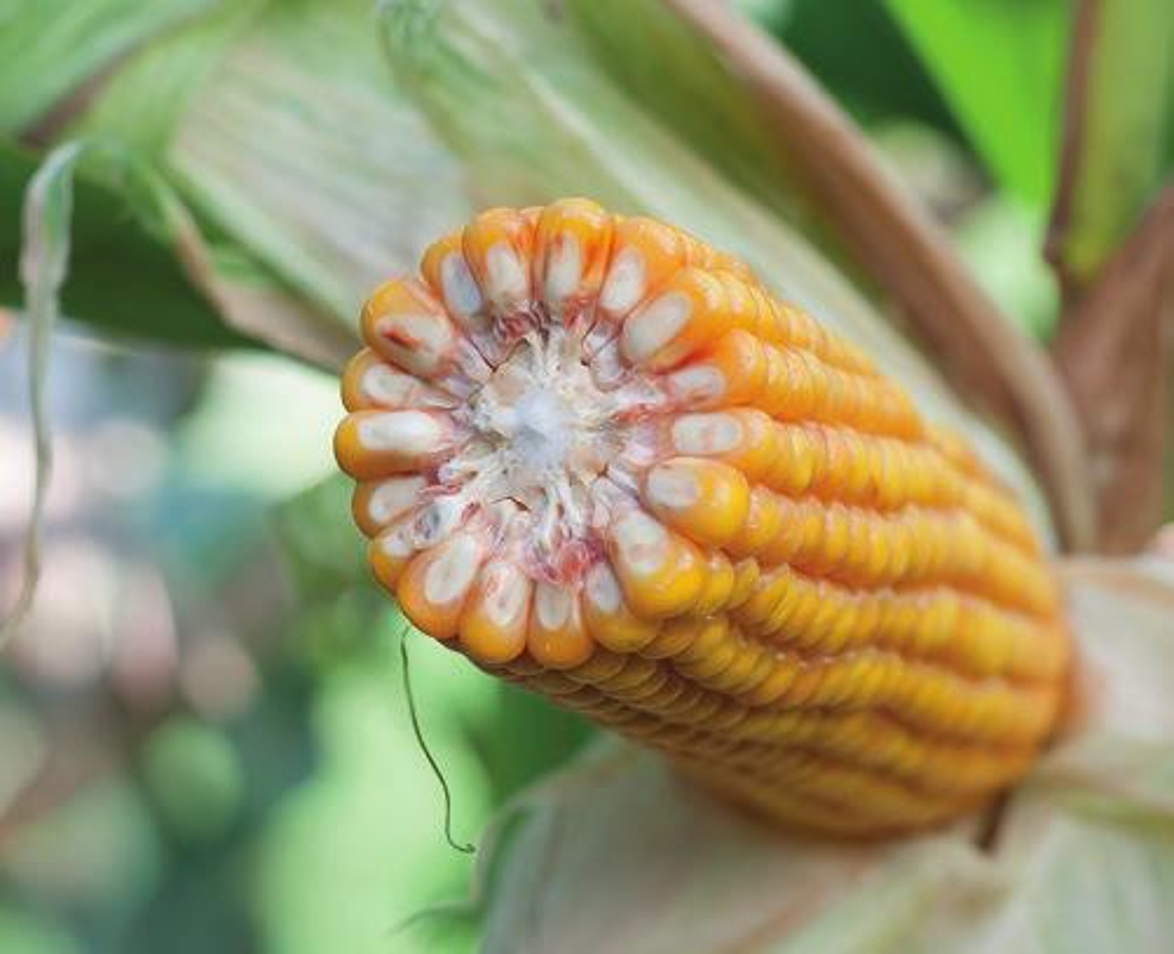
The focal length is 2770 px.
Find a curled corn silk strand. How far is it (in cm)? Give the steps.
Location: (425, 744)
Endpoints: (404, 627), (462, 852)
Apparent size = √((462 - 404)² + (852 - 627)²) = 232 px
Real size ≈ 3.0 cm
Distance = focal length · real size / apparent size = 2770 · 3.0 / 232 = 35.8 cm
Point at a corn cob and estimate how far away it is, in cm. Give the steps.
Location: (694, 523)
Endpoints: (371, 298), (1032, 748)
Apparent size = √((1032 - 371)² + (748 - 298)²) = 800 px
Real size ≈ 9.0 cm
Distance = focal length · real size / apparent size = 2770 · 9.0 / 800 = 31.2 cm
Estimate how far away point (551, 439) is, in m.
0.303
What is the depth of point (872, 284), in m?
0.455
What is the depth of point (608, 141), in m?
0.412
